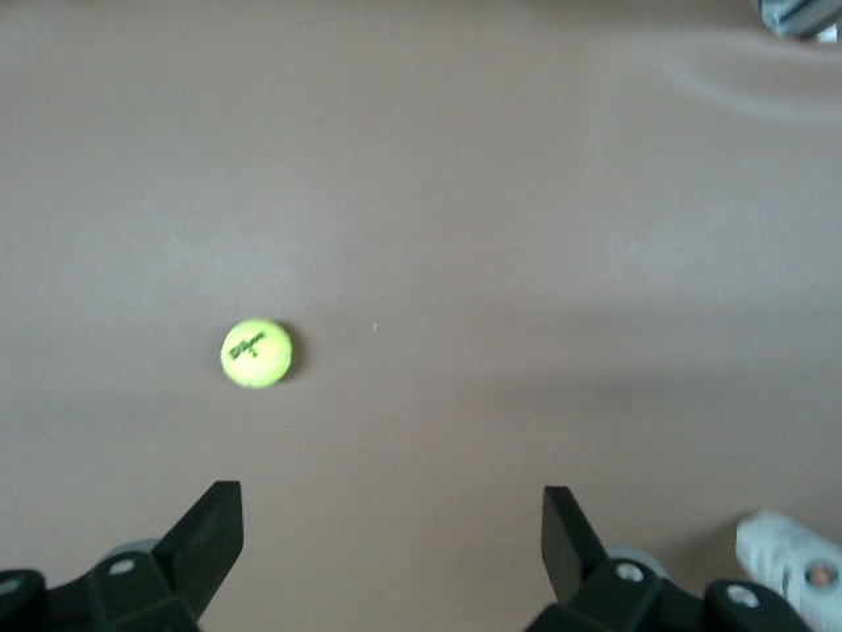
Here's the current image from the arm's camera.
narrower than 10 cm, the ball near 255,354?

yes

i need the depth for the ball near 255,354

approx. 49.7 cm

